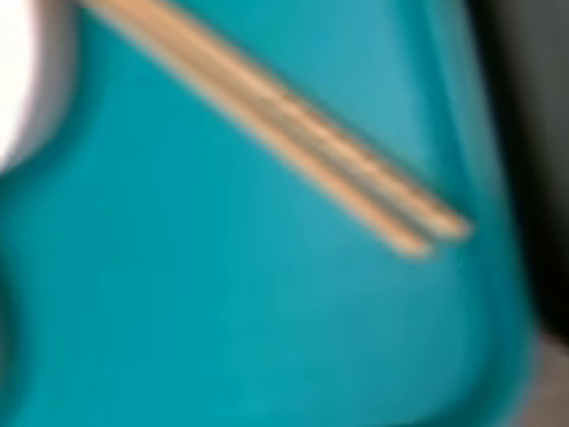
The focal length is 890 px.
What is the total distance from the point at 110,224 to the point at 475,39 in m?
0.142

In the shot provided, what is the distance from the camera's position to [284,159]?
1.008ft

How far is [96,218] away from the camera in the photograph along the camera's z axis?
33.3 cm

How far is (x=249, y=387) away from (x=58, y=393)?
0.272 feet

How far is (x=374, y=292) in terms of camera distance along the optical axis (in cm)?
30.4

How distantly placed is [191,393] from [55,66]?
131mm

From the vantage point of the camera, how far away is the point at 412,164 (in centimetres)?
29.5

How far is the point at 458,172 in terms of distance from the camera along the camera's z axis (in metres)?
0.289

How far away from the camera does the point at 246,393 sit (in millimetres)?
324

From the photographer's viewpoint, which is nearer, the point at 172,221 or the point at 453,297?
the point at 453,297

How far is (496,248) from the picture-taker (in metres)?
0.279

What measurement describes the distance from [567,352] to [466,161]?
0.064 metres

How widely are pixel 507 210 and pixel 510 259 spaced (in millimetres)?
15

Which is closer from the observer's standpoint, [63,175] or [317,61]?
[317,61]

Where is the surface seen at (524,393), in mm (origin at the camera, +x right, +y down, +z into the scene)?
(69, 54, 281)

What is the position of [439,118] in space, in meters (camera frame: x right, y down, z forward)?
(0.046, -0.029, 0.290)

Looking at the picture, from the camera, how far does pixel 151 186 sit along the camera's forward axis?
1.064 ft

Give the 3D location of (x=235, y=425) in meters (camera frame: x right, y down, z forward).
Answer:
(-0.019, 0.078, 0.327)

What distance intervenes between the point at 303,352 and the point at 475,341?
2.22 inches

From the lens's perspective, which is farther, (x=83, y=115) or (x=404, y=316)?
(x=83, y=115)

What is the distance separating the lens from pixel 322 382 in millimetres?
315
